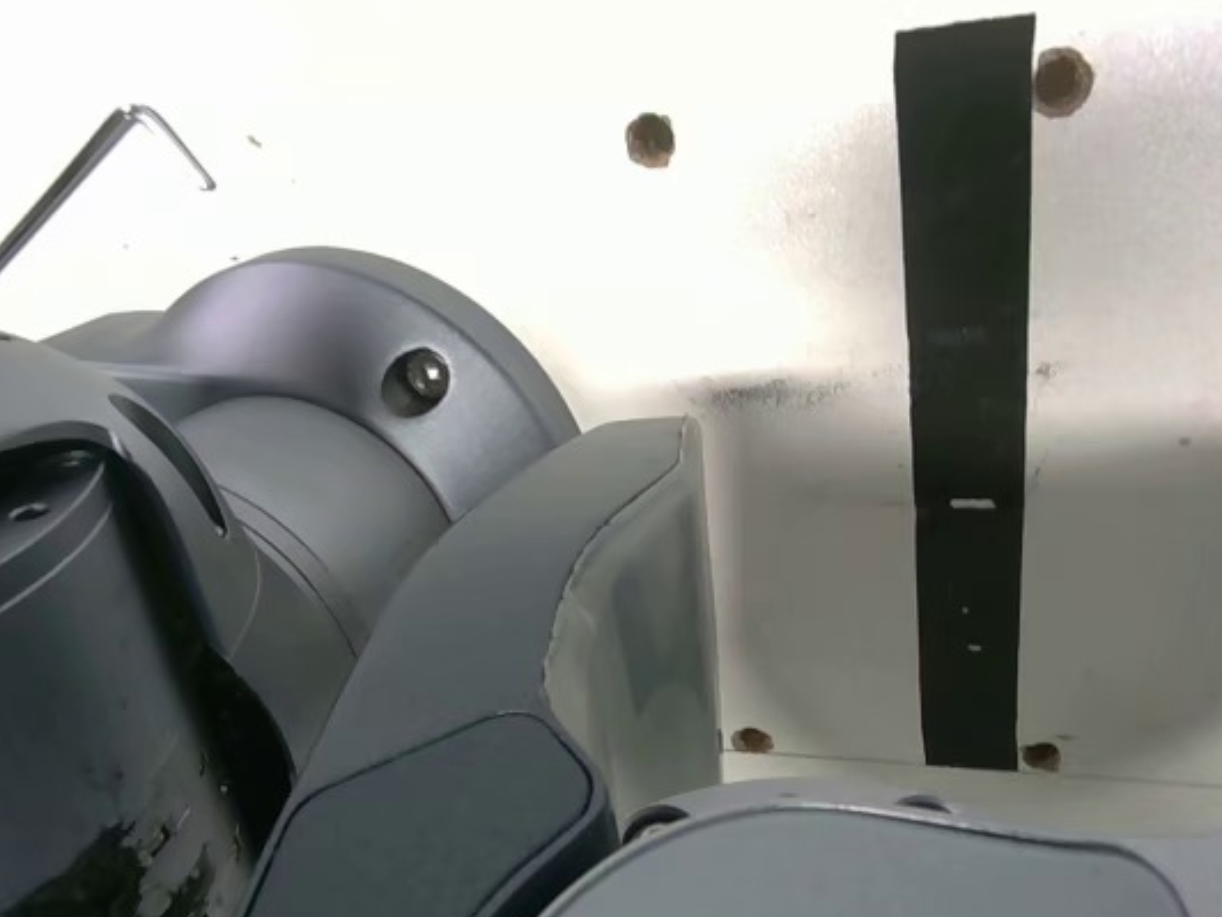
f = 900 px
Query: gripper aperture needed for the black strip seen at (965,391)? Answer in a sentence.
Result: In reality, the black strip seen at (965,391) is 2.0 cm wide.
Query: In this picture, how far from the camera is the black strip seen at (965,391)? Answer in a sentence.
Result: From where the picture was taken, the black strip seen at (965,391) is about 15.9 cm away.
